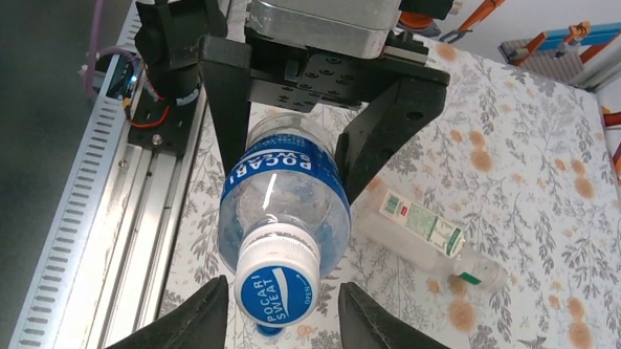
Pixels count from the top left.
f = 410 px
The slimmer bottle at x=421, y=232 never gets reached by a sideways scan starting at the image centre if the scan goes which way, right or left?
Left.
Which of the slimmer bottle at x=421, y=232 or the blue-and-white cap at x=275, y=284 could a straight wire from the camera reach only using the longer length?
The slimmer bottle.
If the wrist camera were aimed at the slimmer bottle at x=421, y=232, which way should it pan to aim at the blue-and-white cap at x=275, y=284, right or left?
Left.
